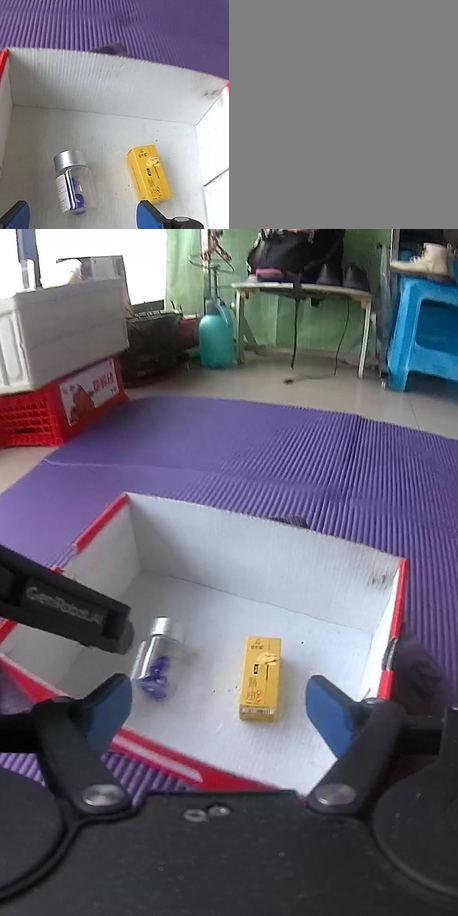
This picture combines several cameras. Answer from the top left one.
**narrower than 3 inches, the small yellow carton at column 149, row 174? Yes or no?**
yes

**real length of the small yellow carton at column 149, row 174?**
2.9 inches

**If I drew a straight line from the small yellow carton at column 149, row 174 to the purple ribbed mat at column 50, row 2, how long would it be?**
18.4 inches

